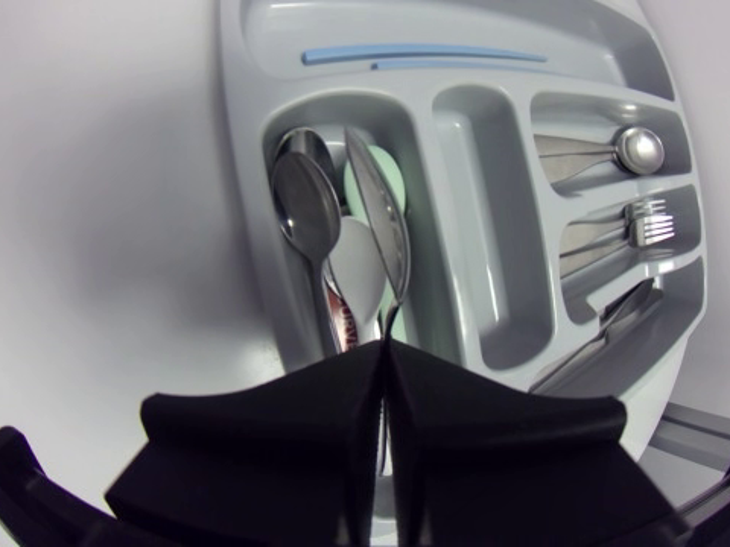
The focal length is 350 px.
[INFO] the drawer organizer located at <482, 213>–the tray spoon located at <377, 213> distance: 2.7 inches.
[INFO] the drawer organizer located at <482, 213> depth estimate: 6.5 inches.
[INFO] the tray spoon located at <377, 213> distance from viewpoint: 4.9 inches.
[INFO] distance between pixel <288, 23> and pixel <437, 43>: 3.4 inches.
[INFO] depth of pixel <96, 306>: 4.8 inches.
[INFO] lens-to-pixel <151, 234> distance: 5.1 inches.
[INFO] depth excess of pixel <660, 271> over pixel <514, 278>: 1.5 inches.
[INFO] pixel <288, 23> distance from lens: 5.4 inches.
